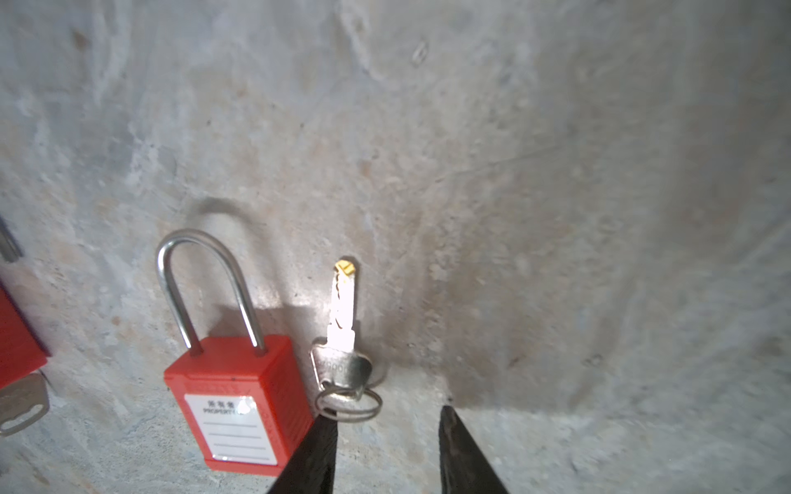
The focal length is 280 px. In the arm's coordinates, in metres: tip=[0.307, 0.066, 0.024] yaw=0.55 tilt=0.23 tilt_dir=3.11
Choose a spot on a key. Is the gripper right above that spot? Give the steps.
Key: at (341, 363)
Where the gripper would land: (384, 395)
Error right in the image ≈ -0.015 m
Error up in the image ≈ 0.013 m
Image right, in the arm's axes = (cos(yaw), sin(yaw)) = (cos(0.55), sin(0.55)) = (0.853, 0.523)
Image up, in the arm's axes = (-sin(yaw), cos(yaw)) = (-0.523, 0.853)
Move = error right × image right + error up × image up = -0.015 × (0.853, 0.523) + 0.013 × (-0.523, 0.853) = (-0.020, 0.003) m
Goal = tip + move = (0.307, 0.066) + (-0.020, 0.003) = (0.287, 0.069) m
Distance to move = √((-0.020)² + 0.003²) = 0.02022 m
Lined up (within 0.02 m)? 0.02022 ≥ 0.02, so no
